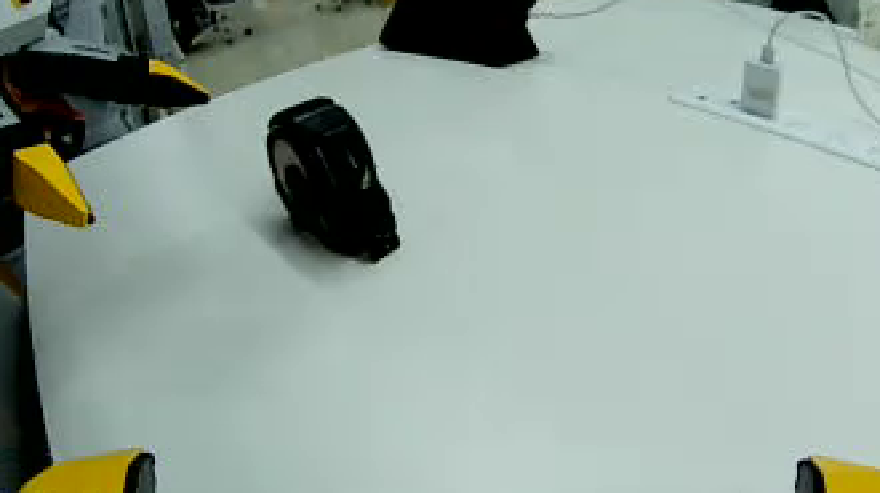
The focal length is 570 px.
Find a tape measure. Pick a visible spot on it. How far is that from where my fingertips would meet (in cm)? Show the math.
Where the fingertips would meet: at (493, 443), depth ≈ 12.5 cm
Tape measure: at (329, 187), depth ≈ 32.9 cm
Ahead = object depth - fingertip depth = 32.9 - 12.5 = 20.4 cm
Right of the fingertips ≈ -9.1 cm
Down from the fingertips ≈ -6.1 cm
Total distance = √(ahead² + right² + down²) = √(20.4² + (-9.1)² + (-6.1)²) = 23.2 cm
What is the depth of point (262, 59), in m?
3.357
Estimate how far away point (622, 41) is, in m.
0.737
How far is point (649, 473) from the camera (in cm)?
20.0
